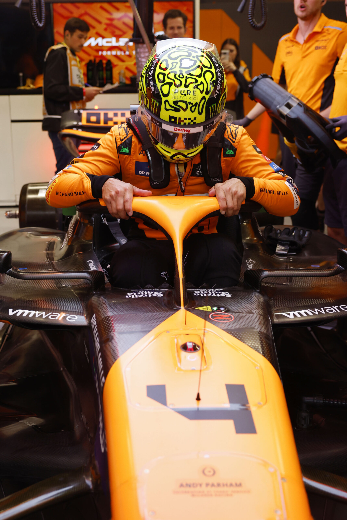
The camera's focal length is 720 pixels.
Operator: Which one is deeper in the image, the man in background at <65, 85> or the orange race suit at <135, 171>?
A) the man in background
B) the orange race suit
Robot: A
